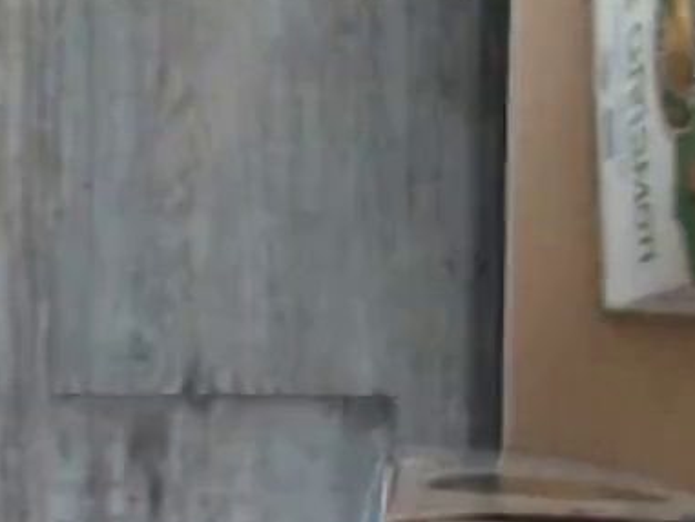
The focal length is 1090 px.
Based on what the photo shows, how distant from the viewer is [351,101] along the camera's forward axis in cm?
44.0

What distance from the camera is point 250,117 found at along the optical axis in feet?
1.435

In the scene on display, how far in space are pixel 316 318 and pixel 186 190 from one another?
71mm

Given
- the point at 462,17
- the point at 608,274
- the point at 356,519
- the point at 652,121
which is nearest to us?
the point at 652,121

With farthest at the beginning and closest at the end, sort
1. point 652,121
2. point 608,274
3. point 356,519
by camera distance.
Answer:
1. point 356,519
2. point 608,274
3. point 652,121

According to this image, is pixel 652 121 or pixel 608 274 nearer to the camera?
pixel 652 121

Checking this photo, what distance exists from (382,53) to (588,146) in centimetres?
11.6

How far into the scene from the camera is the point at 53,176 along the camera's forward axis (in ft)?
1.412

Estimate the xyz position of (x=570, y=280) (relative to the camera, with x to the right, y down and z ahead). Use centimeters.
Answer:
(7.2, 0.6, 35.2)

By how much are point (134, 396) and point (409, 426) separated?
106 mm

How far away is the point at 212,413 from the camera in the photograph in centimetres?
41.9

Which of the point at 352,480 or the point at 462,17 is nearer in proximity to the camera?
the point at 352,480

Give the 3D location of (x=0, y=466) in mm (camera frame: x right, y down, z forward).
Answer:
(-130, 77, 413)

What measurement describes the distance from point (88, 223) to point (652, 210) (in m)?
0.224

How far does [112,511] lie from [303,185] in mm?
145

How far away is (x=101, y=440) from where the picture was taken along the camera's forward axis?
416mm

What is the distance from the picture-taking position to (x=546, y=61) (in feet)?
1.189

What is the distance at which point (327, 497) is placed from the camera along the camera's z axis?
1.365ft

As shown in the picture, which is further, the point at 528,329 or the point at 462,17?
the point at 462,17

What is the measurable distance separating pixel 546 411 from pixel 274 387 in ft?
0.389

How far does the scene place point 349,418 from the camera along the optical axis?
16.57 inches

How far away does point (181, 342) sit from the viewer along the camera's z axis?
1.386ft

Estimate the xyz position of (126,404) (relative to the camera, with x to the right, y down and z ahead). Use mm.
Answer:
(-84, 54, 418)
